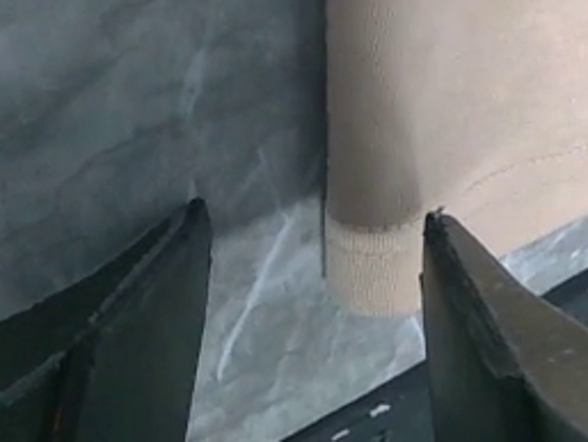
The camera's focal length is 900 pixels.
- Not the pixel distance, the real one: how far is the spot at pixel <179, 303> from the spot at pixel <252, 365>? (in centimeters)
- ~5.9 centimeters.
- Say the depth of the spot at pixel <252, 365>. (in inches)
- ~7.2 inches.
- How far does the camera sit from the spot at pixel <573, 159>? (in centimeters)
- ~18.6 centimeters.
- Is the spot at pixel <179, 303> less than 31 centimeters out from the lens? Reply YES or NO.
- YES.
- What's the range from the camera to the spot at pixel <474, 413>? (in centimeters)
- ~8.8 centimeters.
